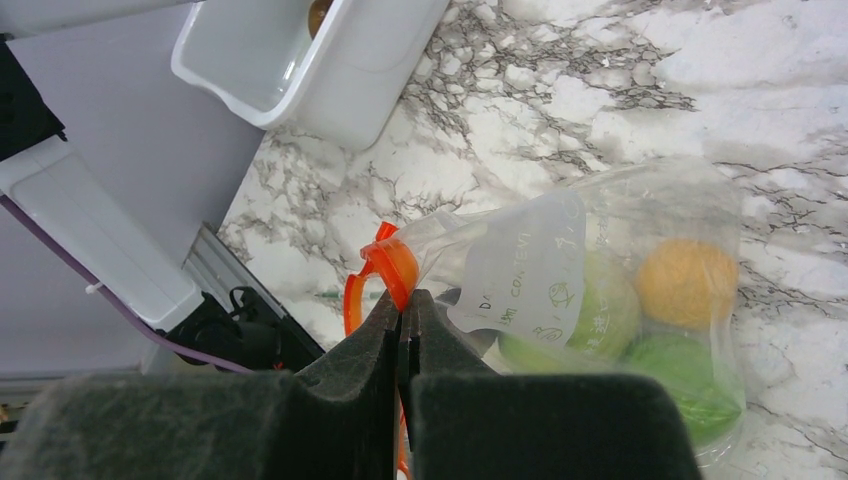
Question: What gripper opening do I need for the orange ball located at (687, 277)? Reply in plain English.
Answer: The physical width of the orange ball located at (687, 277) comes out to 6.5 cm.

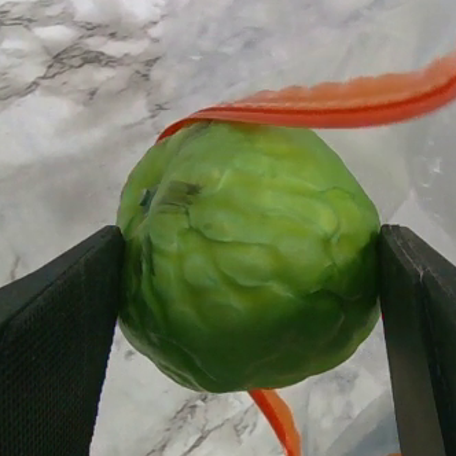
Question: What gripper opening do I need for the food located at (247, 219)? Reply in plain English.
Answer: The physical width of the food located at (247, 219) comes out to 5.6 cm.

